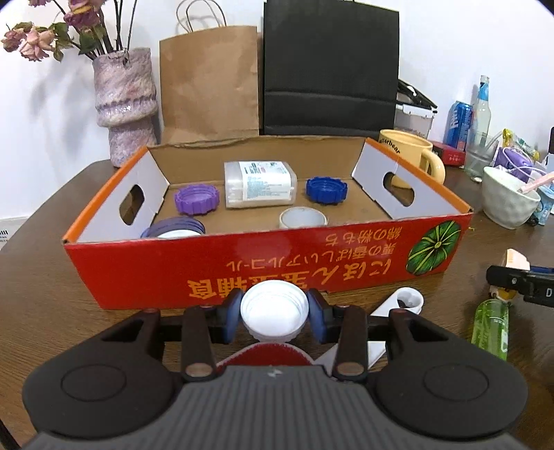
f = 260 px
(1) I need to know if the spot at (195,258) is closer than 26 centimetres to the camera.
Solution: yes
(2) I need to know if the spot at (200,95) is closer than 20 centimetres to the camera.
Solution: no
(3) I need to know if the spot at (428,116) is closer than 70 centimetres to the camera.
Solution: yes
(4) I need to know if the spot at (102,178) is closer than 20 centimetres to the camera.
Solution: no
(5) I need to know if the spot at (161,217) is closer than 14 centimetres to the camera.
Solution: no
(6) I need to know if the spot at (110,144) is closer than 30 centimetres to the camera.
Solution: no
